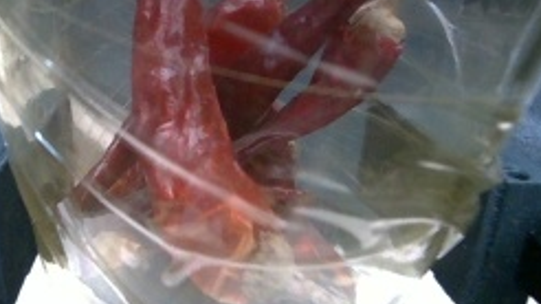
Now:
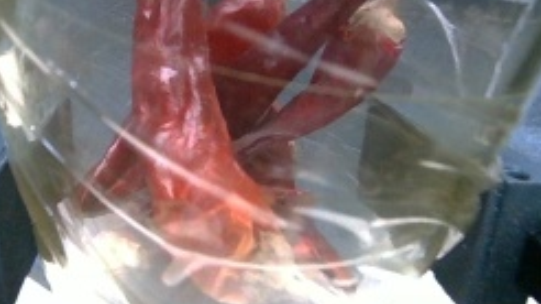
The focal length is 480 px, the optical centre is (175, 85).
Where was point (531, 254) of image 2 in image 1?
on the gripper
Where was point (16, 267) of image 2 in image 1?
on the gripper
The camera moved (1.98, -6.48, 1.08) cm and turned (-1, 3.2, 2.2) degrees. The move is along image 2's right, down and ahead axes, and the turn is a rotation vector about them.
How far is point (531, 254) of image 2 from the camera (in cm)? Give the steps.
In image 1: it moves with the camera, so can't triangulate
Depth: about 6.9 cm
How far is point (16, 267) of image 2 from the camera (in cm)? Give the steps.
In image 1: it moves with the camera, so can't triangulate
Depth: about 7.6 cm
